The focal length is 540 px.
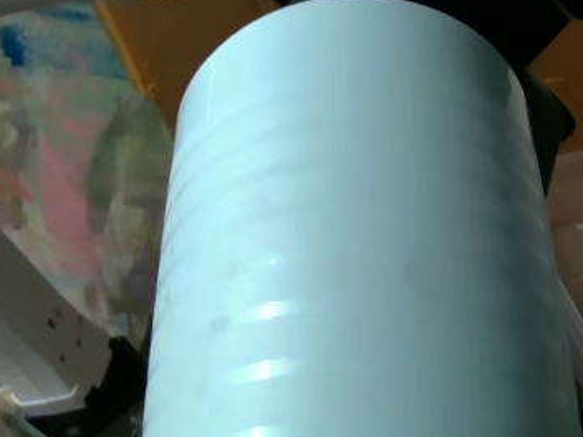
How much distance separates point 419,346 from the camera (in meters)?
0.06

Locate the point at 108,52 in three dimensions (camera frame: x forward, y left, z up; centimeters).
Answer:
(90.4, 28.3, 26.2)

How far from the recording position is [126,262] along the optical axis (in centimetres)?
112.4

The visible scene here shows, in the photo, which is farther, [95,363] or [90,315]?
[90,315]

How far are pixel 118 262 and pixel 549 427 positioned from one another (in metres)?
1.12

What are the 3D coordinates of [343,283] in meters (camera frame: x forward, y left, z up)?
(0.064, -0.006, -0.008)

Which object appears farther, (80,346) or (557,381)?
(80,346)

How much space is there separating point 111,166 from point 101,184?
4.3 centimetres

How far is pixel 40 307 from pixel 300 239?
1.223ft

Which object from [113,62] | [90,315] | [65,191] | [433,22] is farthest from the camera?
[90,315]

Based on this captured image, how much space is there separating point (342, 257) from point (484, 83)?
0.133 feet

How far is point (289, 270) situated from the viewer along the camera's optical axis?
0.07m

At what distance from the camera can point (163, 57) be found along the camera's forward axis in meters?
0.84

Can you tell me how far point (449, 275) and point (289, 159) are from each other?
0.03m

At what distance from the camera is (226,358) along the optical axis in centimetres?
6.6

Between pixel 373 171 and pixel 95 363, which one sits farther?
pixel 95 363

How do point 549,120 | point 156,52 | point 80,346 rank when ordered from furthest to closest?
1. point 156,52
2. point 80,346
3. point 549,120

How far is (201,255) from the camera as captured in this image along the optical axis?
0.08 m

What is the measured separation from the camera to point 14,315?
372 millimetres

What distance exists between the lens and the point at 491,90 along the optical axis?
8.3 cm

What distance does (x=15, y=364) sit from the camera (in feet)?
1.26

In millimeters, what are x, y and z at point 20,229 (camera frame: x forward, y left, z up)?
(1065, 490, -21)

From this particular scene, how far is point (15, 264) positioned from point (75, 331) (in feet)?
0.24
